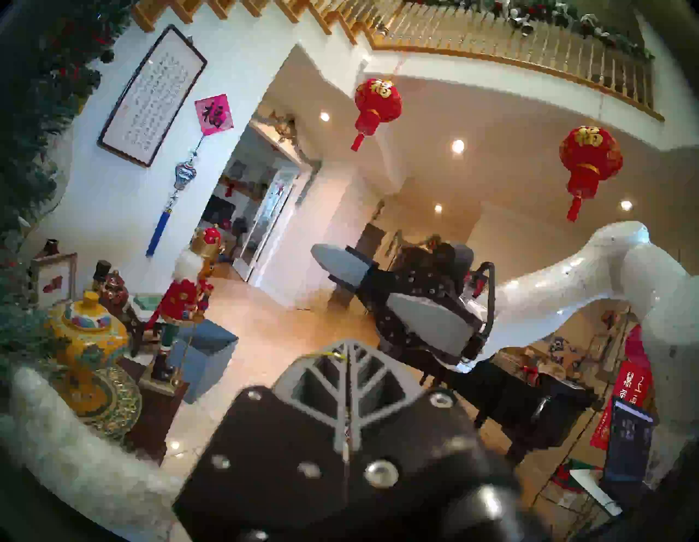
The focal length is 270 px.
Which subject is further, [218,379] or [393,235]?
[393,235]

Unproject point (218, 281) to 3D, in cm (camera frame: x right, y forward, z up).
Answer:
(-182.1, 360.6, -13.8)

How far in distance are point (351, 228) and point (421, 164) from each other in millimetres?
1530

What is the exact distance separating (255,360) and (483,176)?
312.4 centimetres

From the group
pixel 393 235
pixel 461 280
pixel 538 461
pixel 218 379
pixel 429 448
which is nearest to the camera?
pixel 429 448

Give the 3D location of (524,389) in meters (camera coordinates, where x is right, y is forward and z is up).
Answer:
(0.984, 1.354, -0.661)

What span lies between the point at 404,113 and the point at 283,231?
2.38m

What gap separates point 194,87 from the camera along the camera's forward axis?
51.89 inches

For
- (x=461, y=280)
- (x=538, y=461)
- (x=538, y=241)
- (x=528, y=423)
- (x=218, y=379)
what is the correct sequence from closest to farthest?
(x=461, y=280), (x=528, y=423), (x=218, y=379), (x=538, y=461), (x=538, y=241)

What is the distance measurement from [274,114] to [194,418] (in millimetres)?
3275

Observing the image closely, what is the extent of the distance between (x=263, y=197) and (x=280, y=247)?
0.88 metres

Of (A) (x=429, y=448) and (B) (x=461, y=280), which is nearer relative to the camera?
(A) (x=429, y=448)

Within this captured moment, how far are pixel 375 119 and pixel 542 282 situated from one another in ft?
6.83

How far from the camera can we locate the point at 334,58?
1.97 meters

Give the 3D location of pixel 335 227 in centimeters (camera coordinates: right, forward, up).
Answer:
(-19.7, 409.2, 67.6)

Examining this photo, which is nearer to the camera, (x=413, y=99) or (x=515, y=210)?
(x=413, y=99)

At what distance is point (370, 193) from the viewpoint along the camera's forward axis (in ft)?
14.66

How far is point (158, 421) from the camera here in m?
0.45

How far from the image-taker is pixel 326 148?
3.73 meters

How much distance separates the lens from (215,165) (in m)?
1.65

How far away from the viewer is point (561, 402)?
1283 mm

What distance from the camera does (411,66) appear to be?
2041 millimetres

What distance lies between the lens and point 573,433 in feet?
6.50
